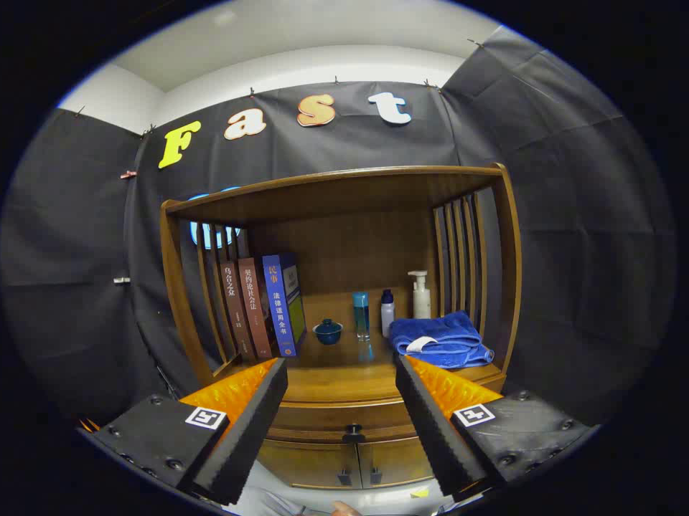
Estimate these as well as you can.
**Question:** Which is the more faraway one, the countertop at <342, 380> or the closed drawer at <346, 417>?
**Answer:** The countertop

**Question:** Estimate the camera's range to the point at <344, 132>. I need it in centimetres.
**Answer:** 84.3 centimetres

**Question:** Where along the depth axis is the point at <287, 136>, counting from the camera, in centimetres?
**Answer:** 83.8 centimetres

